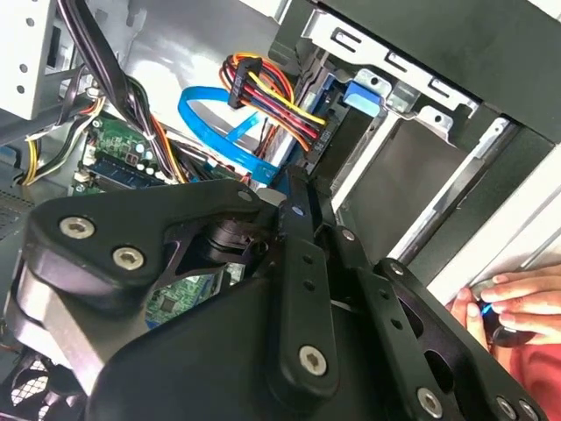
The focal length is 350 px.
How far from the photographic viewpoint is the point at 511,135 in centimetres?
15.4

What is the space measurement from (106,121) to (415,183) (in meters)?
0.27

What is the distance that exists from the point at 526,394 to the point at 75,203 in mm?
113

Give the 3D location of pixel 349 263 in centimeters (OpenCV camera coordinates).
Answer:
(2.2, 1.7, 10.8)

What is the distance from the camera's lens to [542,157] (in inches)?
6.09

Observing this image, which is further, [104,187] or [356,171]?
[104,187]

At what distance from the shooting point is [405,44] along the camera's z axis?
0.14 m

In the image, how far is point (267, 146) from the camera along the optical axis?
0.25 meters

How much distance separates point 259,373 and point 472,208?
0.481 ft

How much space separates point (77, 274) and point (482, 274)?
446 mm

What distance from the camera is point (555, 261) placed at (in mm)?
395

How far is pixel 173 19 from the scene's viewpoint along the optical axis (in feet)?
0.94

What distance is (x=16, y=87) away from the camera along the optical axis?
0.517 feet

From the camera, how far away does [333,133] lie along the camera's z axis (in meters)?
0.17

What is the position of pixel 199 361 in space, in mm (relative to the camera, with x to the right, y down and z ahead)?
(-14, 27, 61)

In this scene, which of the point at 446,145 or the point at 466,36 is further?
the point at 446,145

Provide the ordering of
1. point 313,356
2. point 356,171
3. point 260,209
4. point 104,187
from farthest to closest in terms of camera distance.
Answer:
point 104,187
point 356,171
point 260,209
point 313,356

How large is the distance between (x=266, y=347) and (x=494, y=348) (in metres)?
0.45

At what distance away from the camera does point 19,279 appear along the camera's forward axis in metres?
0.07

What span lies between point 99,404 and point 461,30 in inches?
6.35

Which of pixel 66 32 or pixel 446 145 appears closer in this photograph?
pixel 446 145

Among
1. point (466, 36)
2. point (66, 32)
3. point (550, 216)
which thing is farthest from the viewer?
point (550, 216)

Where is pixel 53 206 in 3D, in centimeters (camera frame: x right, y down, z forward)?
(-4.6, 0.0, 7.0)
